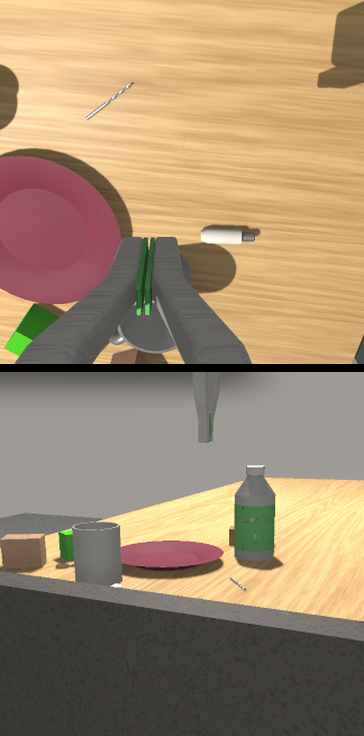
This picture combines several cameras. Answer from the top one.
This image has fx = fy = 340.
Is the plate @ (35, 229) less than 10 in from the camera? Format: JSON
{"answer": false}
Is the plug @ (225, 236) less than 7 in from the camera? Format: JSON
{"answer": false}
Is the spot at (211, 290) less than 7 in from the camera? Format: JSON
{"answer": false}
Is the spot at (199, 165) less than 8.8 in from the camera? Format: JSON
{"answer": false}
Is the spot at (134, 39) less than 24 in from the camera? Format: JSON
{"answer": true}
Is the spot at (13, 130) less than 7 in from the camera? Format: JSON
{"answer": false}
